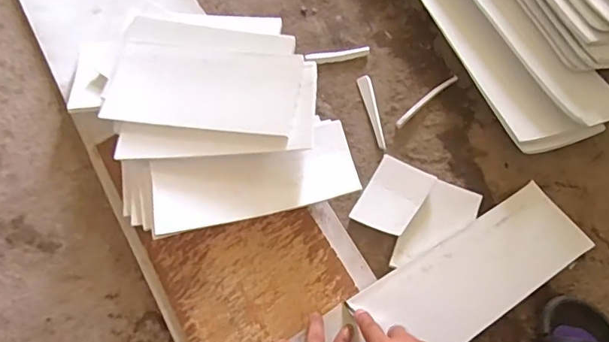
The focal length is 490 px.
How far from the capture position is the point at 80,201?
0.779 m

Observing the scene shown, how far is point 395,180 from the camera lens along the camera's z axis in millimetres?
735

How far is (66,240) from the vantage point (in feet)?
2.497

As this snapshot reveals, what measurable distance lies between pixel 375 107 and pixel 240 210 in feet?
0.950

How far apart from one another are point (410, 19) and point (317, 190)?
1.312 ft

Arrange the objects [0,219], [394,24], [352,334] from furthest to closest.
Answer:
1. [394,24]
2. [0,219]
3. [352,334]

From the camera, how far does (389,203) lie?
728 mm

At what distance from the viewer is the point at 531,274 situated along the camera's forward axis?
664 mm

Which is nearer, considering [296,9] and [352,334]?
[352,334]

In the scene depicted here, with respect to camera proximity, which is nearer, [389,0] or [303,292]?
[303,292]

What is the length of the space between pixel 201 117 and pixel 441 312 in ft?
1.397

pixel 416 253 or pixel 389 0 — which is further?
pixel 389 0

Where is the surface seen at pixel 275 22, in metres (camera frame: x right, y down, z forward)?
(-0.045, -0.241, 0.792)

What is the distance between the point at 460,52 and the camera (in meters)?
0.776

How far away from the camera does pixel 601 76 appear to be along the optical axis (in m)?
0.752

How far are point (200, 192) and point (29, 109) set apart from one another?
0.366 meters

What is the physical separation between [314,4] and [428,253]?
51.1cm

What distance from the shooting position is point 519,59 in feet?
2.421

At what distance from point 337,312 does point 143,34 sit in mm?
496

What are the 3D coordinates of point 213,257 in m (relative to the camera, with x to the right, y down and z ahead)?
(-0.124, 0.121, 0.715)

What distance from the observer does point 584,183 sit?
720mm

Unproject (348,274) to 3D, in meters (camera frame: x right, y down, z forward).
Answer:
(0.064, 0.146, 0.693)

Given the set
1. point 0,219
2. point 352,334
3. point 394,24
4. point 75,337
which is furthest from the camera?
point 394,24
